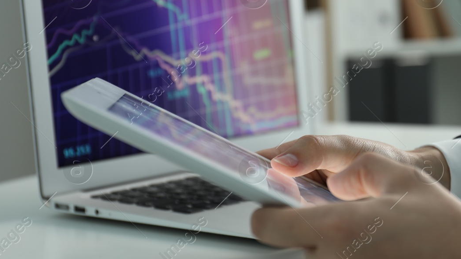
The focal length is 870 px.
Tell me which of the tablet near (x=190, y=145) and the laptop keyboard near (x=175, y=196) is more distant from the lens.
The laptop keyboard lies farther out.
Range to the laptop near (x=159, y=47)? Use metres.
Estimated at 0.823 metres.
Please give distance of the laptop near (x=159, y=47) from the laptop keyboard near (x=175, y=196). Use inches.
roughly 6.3 inches
